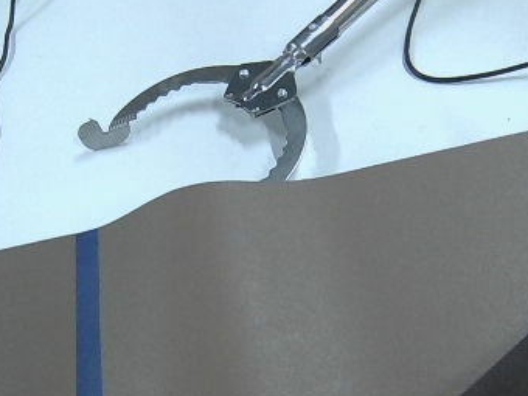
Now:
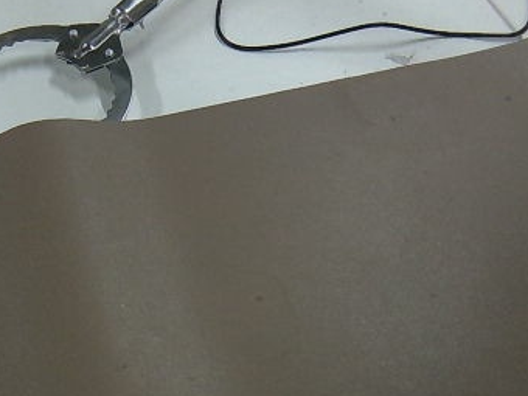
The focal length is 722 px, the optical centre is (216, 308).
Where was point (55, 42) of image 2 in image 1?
[224, 84]
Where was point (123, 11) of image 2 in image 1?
[299, 46]
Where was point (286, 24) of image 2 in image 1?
[490, 49]
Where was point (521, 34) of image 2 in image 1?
out of view
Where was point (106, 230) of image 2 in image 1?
[267, 319]
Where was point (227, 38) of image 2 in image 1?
[418, 69]
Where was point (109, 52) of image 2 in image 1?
[282, 92]
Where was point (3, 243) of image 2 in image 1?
[148, 331]
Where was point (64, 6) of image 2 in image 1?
[236, 44]
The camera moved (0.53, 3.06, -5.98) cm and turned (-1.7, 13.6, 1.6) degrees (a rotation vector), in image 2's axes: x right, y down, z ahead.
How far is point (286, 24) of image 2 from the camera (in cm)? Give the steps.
Same point in image 1: (490, 49)
Lens distortion: small
Without the rotation = (490, 49) rotated by (1.7, -13.6, -1.6) degrees = (302, 35)
Shift in x = 302 - 286 = 16 px
Pixels from centre = 302 - 216 = 86 px
Depth = (focal length * move right - pixels from centre * move ahead) / shift = (722 * 0.53 - 86 * (-5.98)) / 16 = (382.66 - (-514.28)) / 16 = 896.94 / 16 = 56.1 cm
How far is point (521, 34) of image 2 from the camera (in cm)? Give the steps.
Same point in image 1: out of view, so can't triangulate
Estimated depth ≈ 55.6 cm
